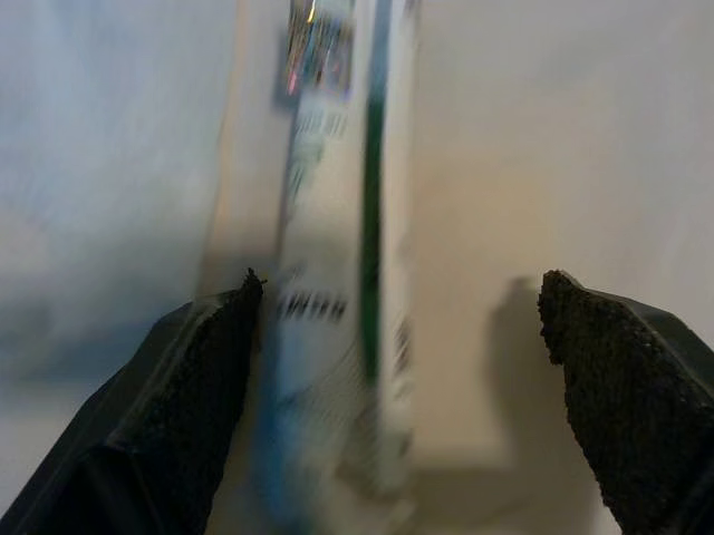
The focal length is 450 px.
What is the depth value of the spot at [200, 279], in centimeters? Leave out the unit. 9.4
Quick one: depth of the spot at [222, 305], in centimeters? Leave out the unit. 8.2
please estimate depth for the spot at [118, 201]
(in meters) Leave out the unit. 0.093
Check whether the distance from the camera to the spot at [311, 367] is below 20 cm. Yes.
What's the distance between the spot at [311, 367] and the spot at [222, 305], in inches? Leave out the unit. 0.8
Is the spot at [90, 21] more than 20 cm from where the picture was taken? No.
